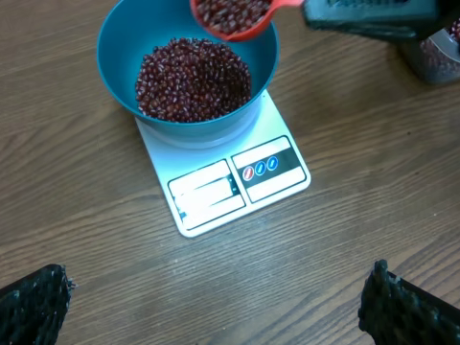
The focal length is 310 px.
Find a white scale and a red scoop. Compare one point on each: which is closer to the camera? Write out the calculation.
White scale: pixel (226, 173), depth ≈ 33.0 cm
Red scoop: pixel (248, 34), depth ≈ 22.5 cm
Compare the depths: 22.5 < 33.0
Closer to the camera: red scoop
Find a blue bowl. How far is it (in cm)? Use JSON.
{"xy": [144, 22], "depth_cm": 32.5}
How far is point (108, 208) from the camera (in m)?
0.337
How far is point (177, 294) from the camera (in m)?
0.310
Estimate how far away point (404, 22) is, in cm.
19.9
